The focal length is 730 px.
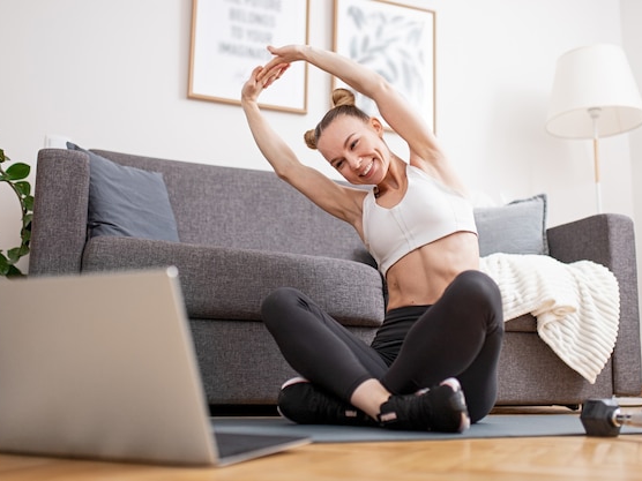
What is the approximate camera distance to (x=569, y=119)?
3.55 meters

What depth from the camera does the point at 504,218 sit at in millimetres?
2863

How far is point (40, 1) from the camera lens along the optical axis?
9.46 feet

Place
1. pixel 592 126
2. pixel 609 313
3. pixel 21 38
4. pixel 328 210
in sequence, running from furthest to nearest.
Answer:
1. pixel 592 126
2. pixel 21 38
3. pixel 609 313
4. pixel 328 210

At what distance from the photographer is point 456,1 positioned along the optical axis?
366 centimetres

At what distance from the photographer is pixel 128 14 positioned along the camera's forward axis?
9.87 feet

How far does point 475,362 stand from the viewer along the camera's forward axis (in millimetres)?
1467

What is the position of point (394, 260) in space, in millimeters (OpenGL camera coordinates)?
(168, -45, -1676)

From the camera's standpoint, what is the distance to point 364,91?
175 centimetres

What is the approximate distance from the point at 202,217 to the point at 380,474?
6.47 feet

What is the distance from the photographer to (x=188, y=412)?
784 millimetres

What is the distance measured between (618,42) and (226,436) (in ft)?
11.8

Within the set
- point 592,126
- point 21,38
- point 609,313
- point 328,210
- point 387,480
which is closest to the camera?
point 387,480

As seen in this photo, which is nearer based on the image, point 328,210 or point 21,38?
point 328,210

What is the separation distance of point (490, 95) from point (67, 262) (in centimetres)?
240

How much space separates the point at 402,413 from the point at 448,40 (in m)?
2.71

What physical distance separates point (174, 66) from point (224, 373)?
62.6 inches

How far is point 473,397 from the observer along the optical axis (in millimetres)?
1502

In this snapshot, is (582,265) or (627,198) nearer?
(582,265)

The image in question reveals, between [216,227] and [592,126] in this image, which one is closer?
[216,227]

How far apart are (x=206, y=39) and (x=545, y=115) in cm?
175

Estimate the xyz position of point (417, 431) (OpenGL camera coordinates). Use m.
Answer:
(0.17, -0.34, -1.30)

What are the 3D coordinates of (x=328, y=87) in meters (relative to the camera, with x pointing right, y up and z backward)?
(0.03, 0.70, -3.32)
